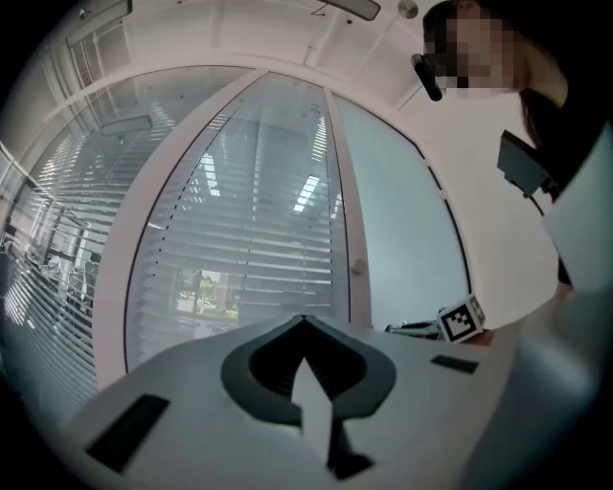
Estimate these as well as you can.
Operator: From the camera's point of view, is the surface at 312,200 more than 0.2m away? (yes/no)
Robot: Yes
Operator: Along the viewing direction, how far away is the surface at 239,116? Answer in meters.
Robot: Around 0.339m.
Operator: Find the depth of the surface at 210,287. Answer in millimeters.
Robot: Maybe 205mm.
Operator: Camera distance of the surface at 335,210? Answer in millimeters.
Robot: 335mm, roughly.
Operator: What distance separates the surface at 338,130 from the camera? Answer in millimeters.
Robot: It's 475mm away.
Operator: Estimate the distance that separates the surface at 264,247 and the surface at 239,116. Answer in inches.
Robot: Estimated: 17.1in.
